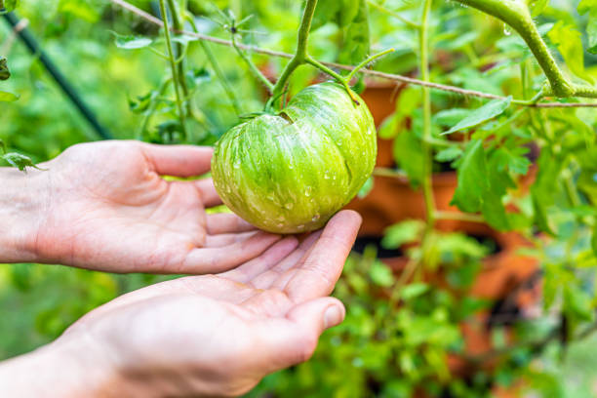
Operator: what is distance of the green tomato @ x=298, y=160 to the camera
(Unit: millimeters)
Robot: about 385 millimeters
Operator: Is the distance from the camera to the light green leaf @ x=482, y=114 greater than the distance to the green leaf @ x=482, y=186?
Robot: no
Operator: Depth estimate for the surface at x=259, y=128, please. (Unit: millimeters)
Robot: about 394 millimeters
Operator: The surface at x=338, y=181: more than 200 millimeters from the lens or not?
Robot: yes
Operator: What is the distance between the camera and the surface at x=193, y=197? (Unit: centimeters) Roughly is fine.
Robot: about 55 centimeters
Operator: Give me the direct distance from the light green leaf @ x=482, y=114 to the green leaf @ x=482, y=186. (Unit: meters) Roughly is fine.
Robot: about 0.07 meters
